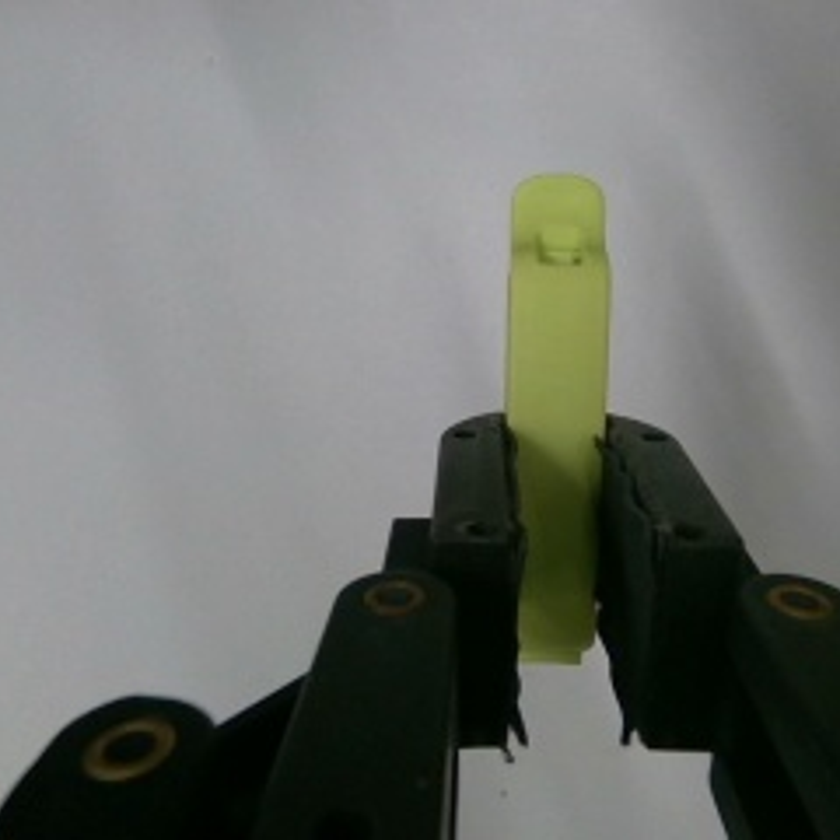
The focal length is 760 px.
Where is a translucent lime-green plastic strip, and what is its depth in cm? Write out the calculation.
Location: (561, 264)
Edges: (548, 659), (562, 176)
Size in pixels = √((562 - 548)² + (659 - 176)²) = 483 px
Actual size ≈ 5.7 cm
Distance from the camera = focal length × actual size / size in pixels = 760 × 5.7 / 483 = 9.0 cm
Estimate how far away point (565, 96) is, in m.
0.170
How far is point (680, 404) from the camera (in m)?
0.159
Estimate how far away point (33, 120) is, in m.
0.202
